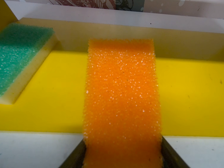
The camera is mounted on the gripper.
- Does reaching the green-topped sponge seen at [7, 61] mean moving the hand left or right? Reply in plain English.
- To reach the green-topped sponge seen at [7, 61], the hand has to go left.
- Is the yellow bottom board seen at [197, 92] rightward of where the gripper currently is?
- Yes.
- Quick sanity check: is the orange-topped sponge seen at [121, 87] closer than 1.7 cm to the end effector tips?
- No.
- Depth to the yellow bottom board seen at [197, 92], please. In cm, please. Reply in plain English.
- The yellow bottom board seen at [197, 92] is at a depth of 14.1 cm.
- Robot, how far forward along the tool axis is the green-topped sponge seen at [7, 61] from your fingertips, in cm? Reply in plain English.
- The green-topped sponge seen at [7, 61] lies ahead of the gripper tips, along the gripper axis, by 5.8 cm.
